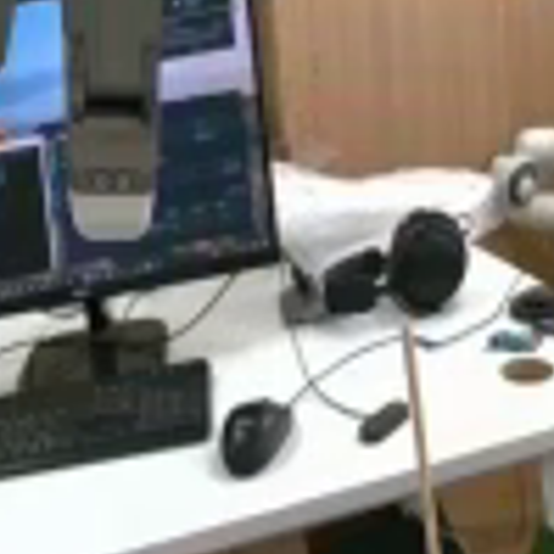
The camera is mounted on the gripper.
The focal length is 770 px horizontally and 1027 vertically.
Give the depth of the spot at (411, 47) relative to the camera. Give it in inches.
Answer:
102.7 in
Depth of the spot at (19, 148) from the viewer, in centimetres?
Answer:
99.7 cm
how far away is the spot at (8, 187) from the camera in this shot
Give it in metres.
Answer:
1.000 m
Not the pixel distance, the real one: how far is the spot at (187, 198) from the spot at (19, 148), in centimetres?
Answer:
22.9 cm
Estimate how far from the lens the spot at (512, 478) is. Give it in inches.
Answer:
83.1 in
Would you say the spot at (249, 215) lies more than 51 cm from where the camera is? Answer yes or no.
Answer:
Yes
